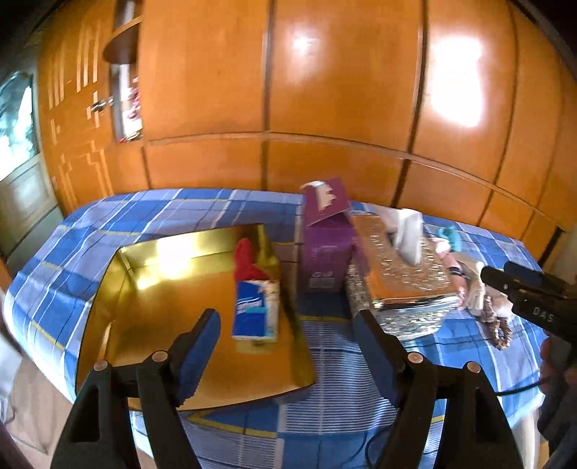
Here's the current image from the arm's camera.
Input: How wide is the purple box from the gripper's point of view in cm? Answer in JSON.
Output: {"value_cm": 6.1}
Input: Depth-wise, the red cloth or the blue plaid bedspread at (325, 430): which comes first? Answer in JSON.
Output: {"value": "blue plaid bedspread"}
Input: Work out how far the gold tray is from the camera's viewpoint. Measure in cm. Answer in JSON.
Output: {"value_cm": 31.8}
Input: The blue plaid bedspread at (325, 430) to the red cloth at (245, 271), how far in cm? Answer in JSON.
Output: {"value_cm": 23.1}
